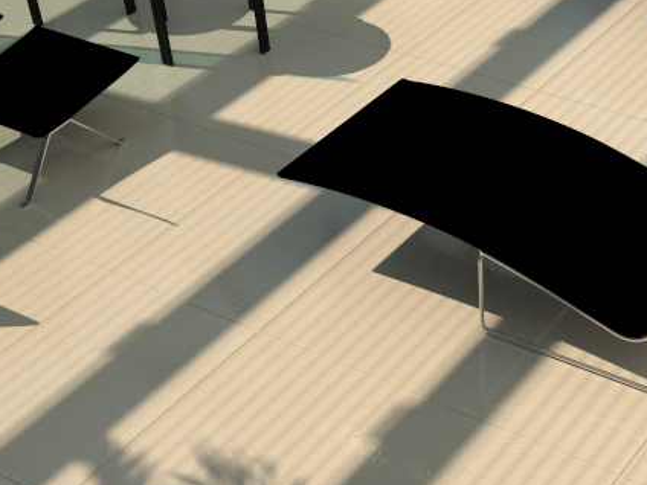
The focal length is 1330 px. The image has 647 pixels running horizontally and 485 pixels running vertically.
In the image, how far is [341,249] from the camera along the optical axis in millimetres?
5894

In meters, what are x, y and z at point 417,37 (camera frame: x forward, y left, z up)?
(7.48, -0.52, 1.10)

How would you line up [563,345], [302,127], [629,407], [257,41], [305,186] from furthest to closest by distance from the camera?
[257,41]
[302,127]
[305,186]
[563,345]
[629,407]

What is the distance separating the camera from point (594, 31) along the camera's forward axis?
7.37m

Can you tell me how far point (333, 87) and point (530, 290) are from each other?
6.60ft

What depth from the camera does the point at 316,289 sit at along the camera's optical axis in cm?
567

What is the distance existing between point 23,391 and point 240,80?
251cm

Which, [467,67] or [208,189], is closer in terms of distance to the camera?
[208,189]

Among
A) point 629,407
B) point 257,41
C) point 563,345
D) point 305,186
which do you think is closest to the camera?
point 629,407

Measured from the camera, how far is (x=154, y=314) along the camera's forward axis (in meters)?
5.63

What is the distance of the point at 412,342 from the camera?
5.32 m

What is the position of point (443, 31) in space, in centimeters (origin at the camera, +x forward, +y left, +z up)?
(751, -67, 115)

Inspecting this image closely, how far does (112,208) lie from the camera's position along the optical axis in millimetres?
6328

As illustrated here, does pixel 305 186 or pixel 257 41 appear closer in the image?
pixel 305 186

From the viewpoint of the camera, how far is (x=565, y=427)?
482cm

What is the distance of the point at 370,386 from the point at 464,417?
0.41m

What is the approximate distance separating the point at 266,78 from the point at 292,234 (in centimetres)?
146

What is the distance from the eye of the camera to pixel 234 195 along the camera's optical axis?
249 inches

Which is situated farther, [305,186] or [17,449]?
[305,186]

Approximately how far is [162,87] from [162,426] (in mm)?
2651

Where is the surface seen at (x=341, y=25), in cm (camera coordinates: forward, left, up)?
(767, -11, 119)

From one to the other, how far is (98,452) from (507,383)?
1.55 m

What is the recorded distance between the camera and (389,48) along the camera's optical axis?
7.40 metres
